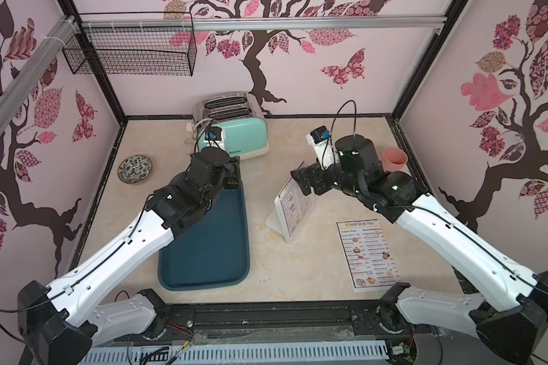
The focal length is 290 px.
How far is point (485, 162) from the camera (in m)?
0.82
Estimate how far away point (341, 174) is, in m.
0.61
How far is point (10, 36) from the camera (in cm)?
69.0
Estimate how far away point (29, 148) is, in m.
0.74
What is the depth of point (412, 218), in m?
0.48
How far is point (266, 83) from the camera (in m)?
1.18
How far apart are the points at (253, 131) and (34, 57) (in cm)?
65.2
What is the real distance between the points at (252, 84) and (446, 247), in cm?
88.0
